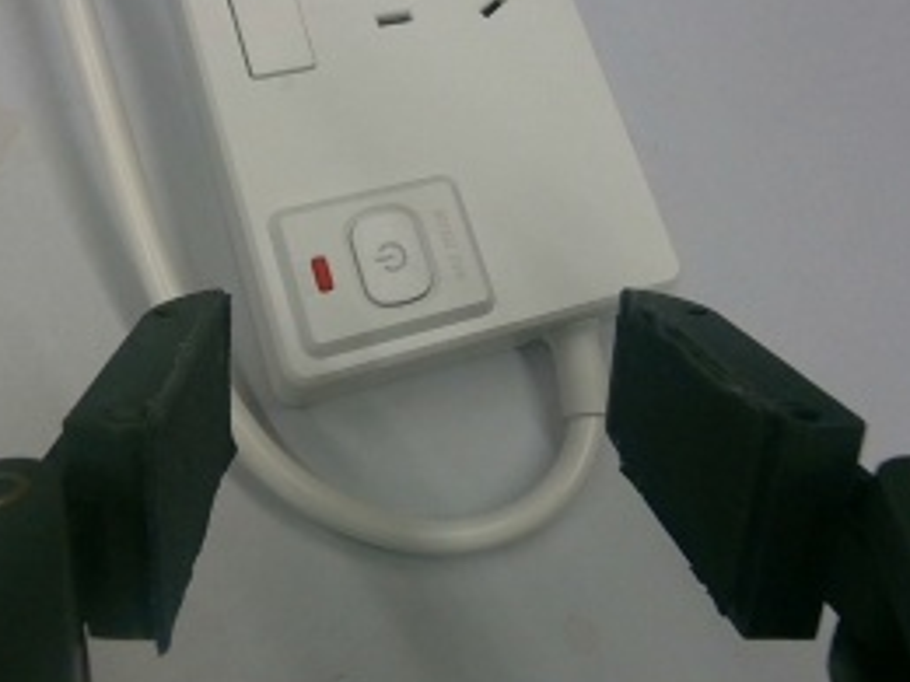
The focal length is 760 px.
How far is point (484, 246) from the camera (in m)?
0.150
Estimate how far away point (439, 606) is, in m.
0.155
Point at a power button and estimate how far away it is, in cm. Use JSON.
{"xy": [386, 239], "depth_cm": 14.6}
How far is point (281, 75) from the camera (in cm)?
15.4
